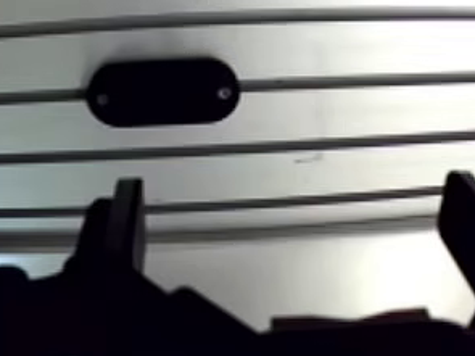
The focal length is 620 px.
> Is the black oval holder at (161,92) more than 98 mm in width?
No.
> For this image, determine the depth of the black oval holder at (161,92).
416 mm.
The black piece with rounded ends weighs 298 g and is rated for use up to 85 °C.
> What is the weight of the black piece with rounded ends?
298 g
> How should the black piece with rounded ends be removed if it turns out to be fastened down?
Undo its fasteners at both ends first rather than prying it up.
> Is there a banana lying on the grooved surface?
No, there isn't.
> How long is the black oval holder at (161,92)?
106 mm.
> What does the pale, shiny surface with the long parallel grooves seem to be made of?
It seems to be made of metal, possibly aluminium.
